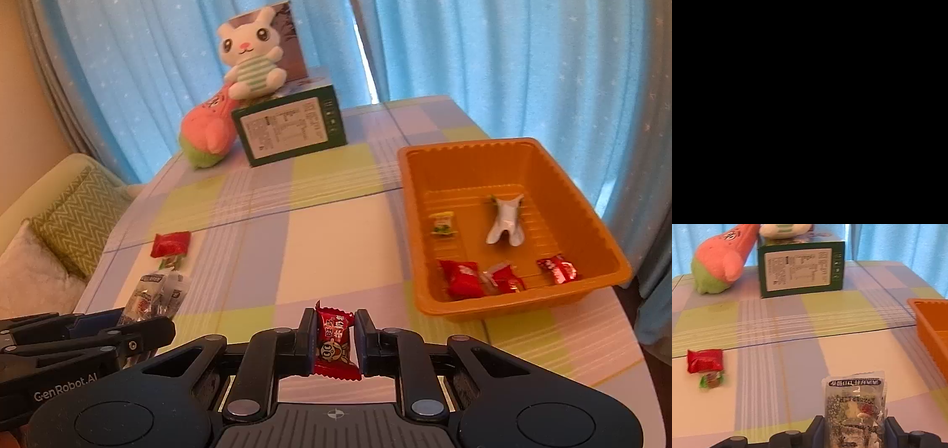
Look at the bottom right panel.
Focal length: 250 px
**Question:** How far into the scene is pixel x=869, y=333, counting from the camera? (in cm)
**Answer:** Close to 47.8 cm.

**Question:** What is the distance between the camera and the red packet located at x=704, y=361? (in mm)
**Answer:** Looks like 387 mm.

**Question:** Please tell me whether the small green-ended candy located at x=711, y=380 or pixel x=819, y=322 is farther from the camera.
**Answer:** Pixel x=819, y=322, by depth.

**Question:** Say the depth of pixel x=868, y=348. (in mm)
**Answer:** It's roughly 444 mm from the lens.

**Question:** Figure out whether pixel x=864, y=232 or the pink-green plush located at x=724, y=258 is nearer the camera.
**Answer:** The pink-green plush located at x=724, y=258 is closer.

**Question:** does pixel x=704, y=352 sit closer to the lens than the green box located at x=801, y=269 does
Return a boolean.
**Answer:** true

